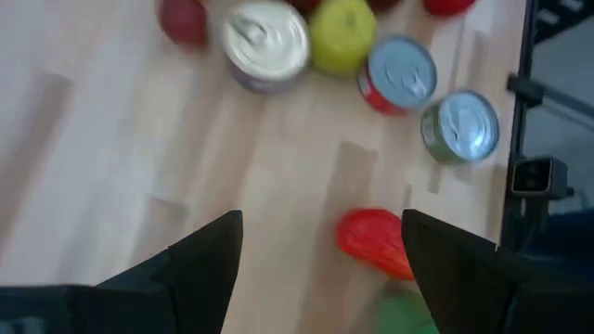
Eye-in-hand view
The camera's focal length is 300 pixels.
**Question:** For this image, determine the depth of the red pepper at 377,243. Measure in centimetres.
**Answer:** About 27.9 centimetres

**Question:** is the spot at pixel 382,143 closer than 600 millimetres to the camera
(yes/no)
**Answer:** Yes

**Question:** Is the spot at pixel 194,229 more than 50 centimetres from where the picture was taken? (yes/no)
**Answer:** No

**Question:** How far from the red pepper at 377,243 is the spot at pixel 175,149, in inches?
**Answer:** About 8.4 inches

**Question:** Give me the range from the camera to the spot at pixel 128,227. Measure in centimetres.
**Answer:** About 27.5 centimetres

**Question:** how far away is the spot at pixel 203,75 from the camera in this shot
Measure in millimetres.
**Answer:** About 312 millimetres

